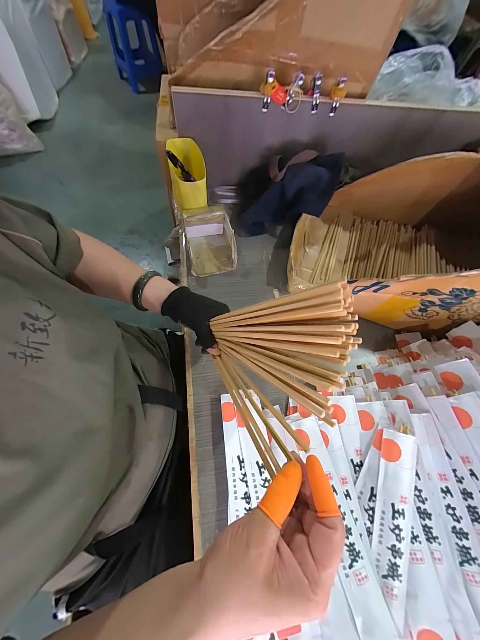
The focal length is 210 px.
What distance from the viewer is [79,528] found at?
0.662 feet

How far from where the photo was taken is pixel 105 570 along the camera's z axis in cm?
29.2

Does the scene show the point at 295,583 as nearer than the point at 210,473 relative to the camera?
Yes

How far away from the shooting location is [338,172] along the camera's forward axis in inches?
17.97

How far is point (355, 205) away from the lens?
1.888 ft

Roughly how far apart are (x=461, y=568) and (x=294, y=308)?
41.0cm

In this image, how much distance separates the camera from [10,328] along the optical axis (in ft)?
0.587

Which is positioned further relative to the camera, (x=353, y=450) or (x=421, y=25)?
(x=421, y=25)

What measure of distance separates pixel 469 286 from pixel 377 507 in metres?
0.371

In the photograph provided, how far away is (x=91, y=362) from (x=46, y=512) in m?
0.122

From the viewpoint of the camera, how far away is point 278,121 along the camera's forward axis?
0.492m

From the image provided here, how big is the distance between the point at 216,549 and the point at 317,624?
0.843 ft

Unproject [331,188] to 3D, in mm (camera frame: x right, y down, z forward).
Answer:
(197, -285, 460)

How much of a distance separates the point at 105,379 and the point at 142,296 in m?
0.151

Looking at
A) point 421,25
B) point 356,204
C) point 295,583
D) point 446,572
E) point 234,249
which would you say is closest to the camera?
point 295,583

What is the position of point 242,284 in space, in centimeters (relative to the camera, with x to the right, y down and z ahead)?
(0.5, -8.0, 48.5)

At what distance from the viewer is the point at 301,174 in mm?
501

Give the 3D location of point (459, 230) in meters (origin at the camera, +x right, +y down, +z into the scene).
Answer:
(0.538, -0.220, 0.523)

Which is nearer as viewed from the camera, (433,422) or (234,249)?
(433,422)

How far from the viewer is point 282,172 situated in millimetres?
490

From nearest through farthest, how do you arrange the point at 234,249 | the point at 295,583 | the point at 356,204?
the point at 295,583
the point at 234,249
the point at 356,204

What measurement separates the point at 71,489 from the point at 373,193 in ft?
2.483

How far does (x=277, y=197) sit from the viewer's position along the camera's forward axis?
514 mm
